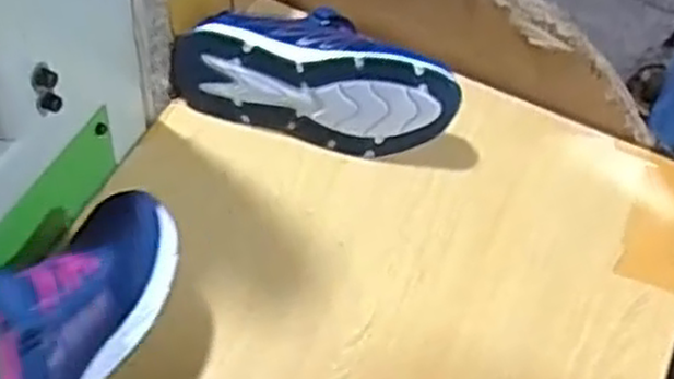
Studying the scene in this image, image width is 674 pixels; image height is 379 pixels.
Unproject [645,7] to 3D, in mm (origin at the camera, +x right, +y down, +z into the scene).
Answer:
(753, -445, 2143)

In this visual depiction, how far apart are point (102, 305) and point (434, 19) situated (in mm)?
436

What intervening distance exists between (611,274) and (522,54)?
0.225 metres

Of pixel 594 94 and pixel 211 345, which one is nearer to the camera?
pixel 211 345

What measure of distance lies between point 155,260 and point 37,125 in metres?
0.125

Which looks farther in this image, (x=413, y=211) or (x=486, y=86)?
(x=486, y=86)

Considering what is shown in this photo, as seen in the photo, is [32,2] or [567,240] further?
[567,240]

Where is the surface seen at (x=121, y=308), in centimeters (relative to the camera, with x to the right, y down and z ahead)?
(-14.3, 7.9, 54.6)

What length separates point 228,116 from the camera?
754mm

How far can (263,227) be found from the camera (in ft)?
2.263

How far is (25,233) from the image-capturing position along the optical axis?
24.13 inches

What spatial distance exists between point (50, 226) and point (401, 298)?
0.282 m

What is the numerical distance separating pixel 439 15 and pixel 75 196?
1.225 ft

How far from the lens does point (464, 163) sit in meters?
0.754

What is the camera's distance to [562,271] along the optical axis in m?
0.682

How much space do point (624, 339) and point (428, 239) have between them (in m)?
0.169

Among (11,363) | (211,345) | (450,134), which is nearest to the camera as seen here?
(11,363)

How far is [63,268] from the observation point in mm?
526

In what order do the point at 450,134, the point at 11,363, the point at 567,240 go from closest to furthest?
the point at 11,363 < the point at 567,240 < the point at 450,134

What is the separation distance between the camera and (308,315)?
646mm

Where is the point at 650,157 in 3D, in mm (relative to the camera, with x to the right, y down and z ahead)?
(284, -28, 783)

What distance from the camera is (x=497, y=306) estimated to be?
2.181 feet

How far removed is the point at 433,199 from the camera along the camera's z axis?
72.5cm
